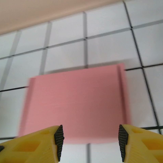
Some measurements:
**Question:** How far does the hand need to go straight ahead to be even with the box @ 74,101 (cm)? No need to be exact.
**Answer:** Approx. 9 centimetres.

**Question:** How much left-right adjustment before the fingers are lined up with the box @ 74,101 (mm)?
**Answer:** Maybe 21 millimetres left.

